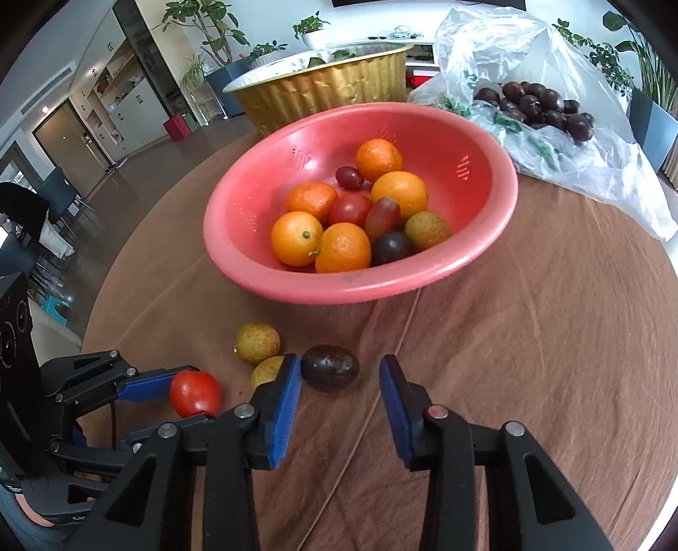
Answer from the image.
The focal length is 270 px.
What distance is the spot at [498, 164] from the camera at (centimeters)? Roughly 12.0 cm.
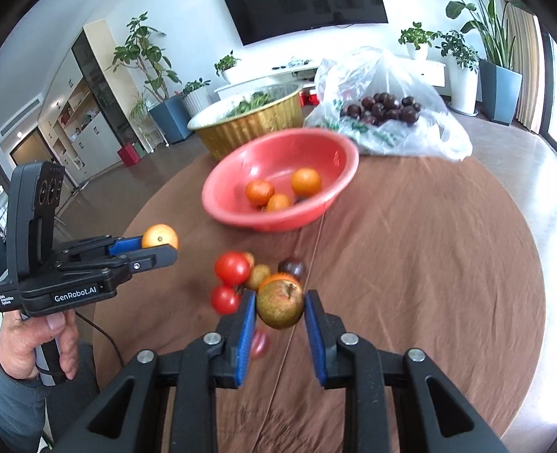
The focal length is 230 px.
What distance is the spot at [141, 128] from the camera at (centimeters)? Roughly 234.5 cm.
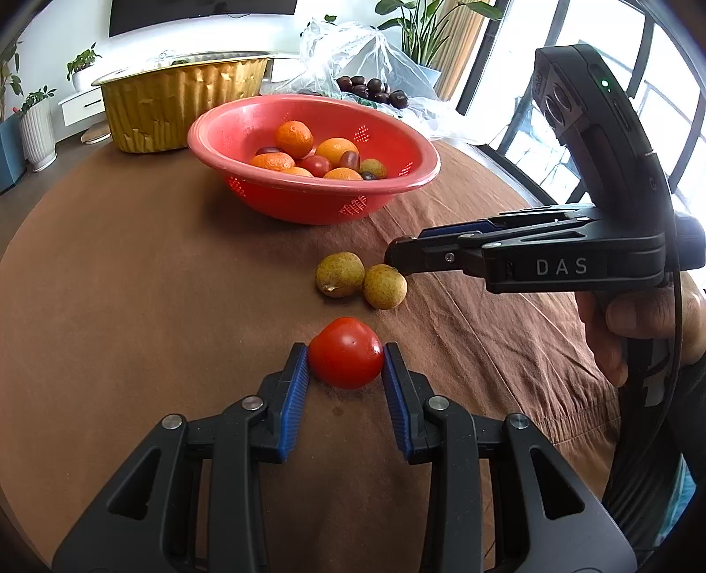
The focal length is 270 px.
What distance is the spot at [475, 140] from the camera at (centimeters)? Roughly 28.1 cm.
